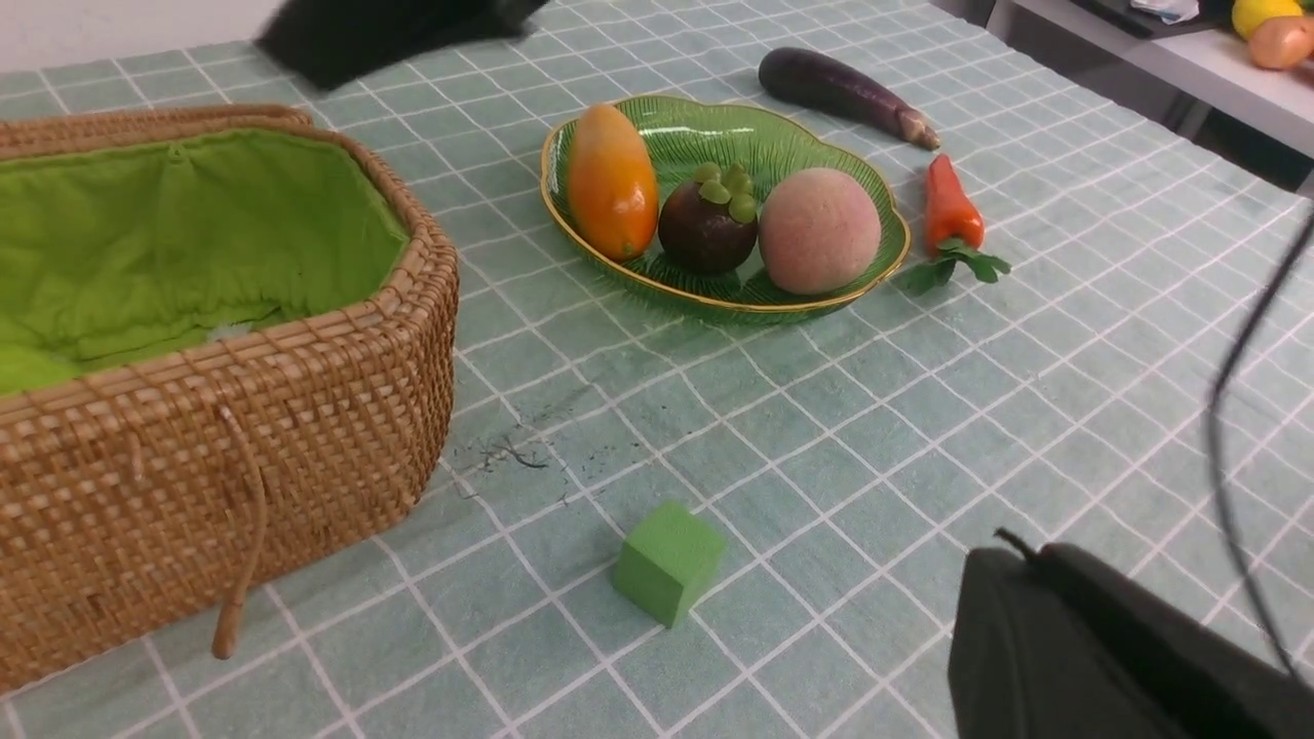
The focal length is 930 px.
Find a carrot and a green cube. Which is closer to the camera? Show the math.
Carrot: pixel (950, 206), depth ~ 67.7 cm
Green cube: pixel (670, 561), depth ~ 40.6 cm
Depths: 40.6 < 67.7
Answer: green cube
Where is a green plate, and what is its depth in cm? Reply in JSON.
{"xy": [719, 127], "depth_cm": 73.6}
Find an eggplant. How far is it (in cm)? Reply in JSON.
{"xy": [842, 90], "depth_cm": 83.8}
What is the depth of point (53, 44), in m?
0.669
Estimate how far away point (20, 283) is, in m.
0.422
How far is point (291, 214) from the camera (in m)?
0.460
